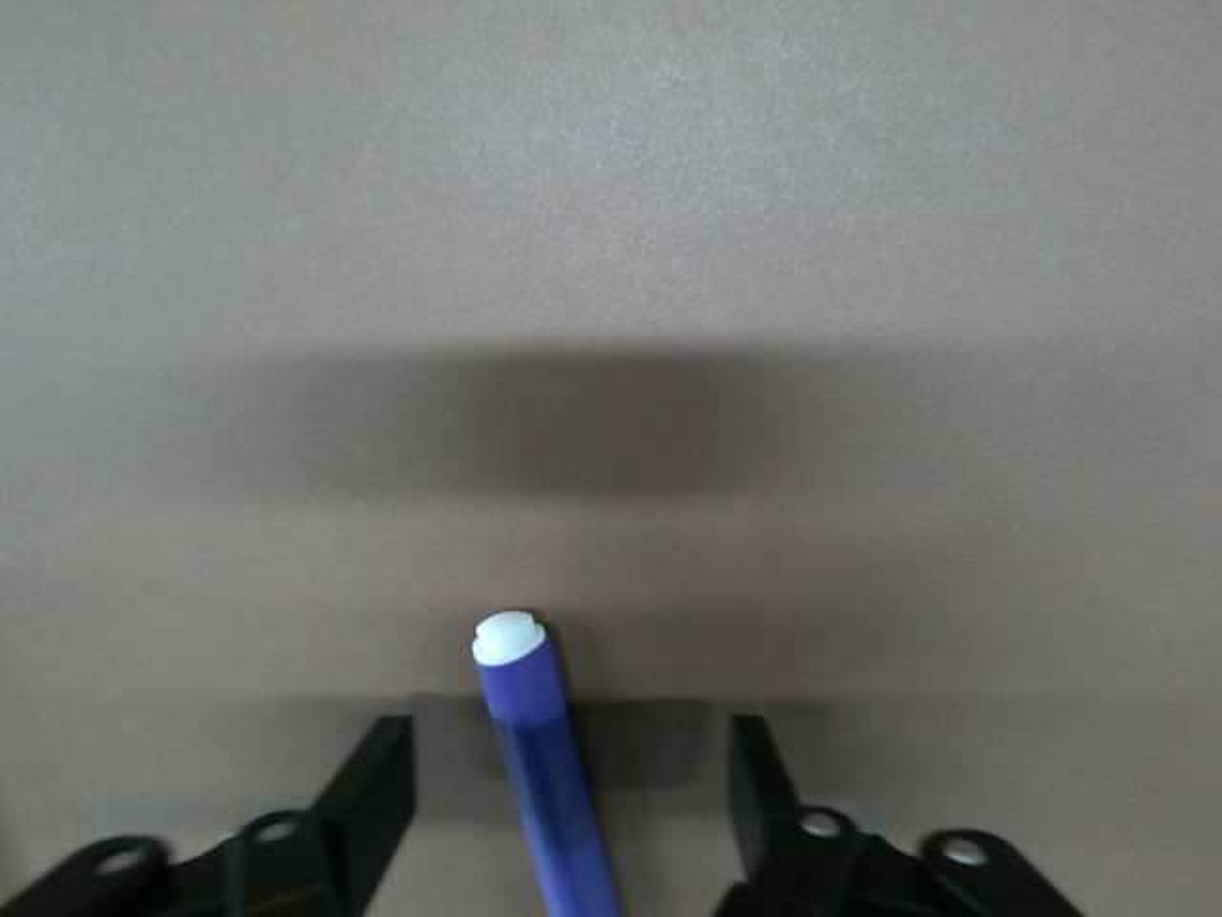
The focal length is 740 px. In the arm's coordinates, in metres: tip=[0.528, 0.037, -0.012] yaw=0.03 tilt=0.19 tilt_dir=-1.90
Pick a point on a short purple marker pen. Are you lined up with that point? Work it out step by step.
Short purple marker pen: pixel (516, 660)
Going straight down, the gripper lands at: (570, 746)
Gap right in the picture ≈ -0.007 m
Gap up in the picture ≈ 0.030 m
Picture right, in the arm's axes = (cos(yaw), sin(yaw)) = (cos(0.03), sin(0.03)) = (1.000, 0.030)
Picture up, in the arm's axes = (-sin(yaw), cos(yaw)) = (-0.030, 1.000)
Move = gap right · picture right + gap up · picture up = -0.007 · (1.000, 0.030) + 0.030 · (-0.030, 1.000) = (-0.008, 0.030) m
Target = tip + move = (0.528, 0.037) + (-0.008, 0.030) = (0.520, 0.067) m
Distance to move = √((-0.008)² + 0.030²) = 0.031 m
Lined up (within 0.02 m)? 0.031 ≥ 0.02, so no
